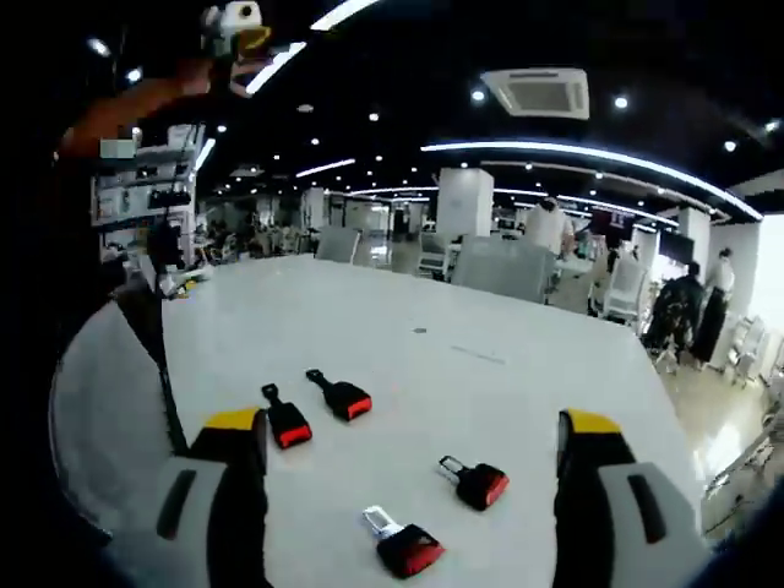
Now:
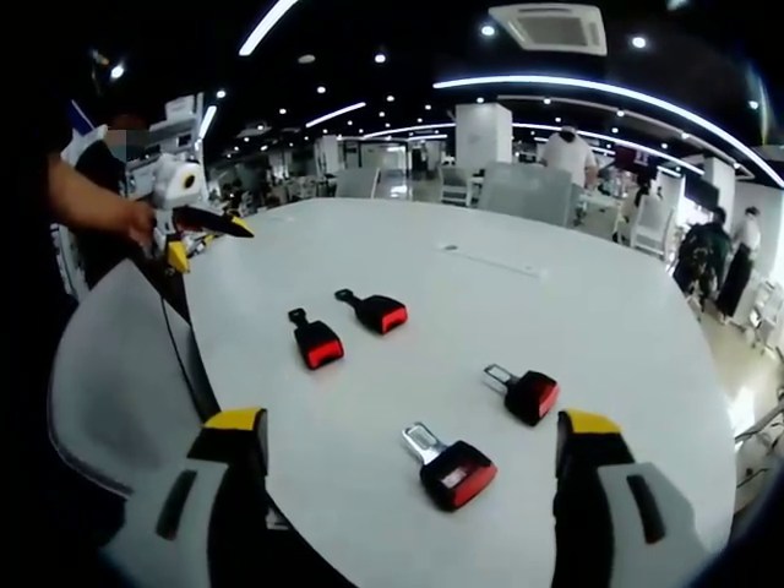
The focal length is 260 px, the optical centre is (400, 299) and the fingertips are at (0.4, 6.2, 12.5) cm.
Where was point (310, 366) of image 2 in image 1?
[280, 445]
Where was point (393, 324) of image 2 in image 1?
[359, 412]
